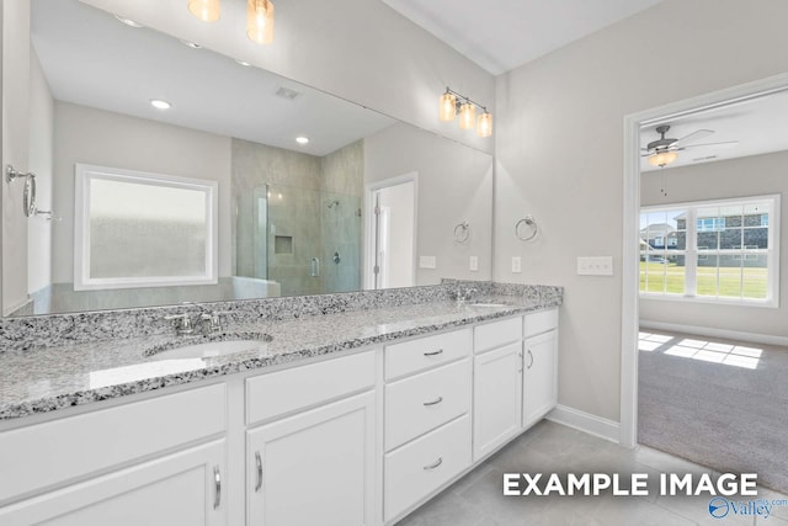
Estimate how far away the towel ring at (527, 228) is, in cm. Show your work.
Endpoints: (527, 215), (527, 241)
Actual size ≈ 19.1 cm
Size in pixels = 241 - 215 = 26 px
Focal length ≈ 360 px
Depth = focal length · actual size / size in pixels = 360 · 19.1 / 26 = 264.5 cm
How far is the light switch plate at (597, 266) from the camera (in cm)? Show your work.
Endpoints: (576, 266), (613, 266)
Actual size ≈ 23.5 cm
Size in pixels = 613 - 576 = 37 px
Depth = focal length · actual size / size in pixels = 360 · 23.5 / 37 = 228.6 cm
